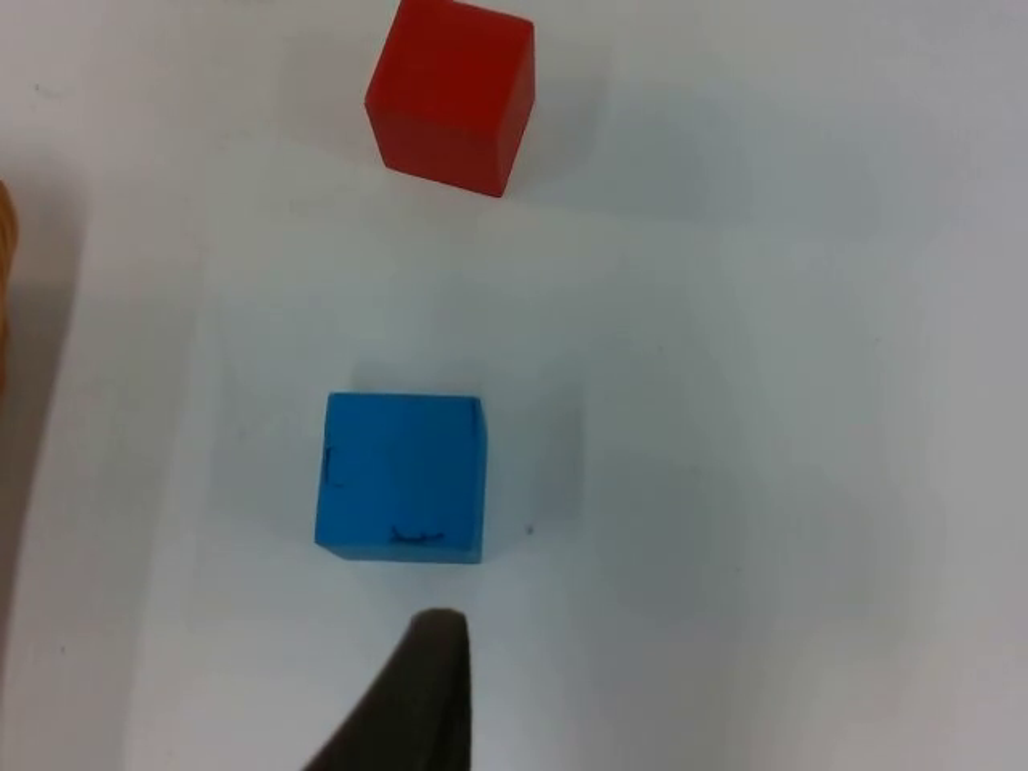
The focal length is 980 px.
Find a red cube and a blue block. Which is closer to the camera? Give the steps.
Red cube: pixel (452, 92), depth ≈ 34.4 cm
Blue block: pixel (402, 497), depth ≈ 30.2 cm
Compare the depths: 30.2 < 34.4
Closer to the camera: blue block
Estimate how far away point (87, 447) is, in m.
0.362
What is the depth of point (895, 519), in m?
0.347
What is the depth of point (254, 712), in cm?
33.5
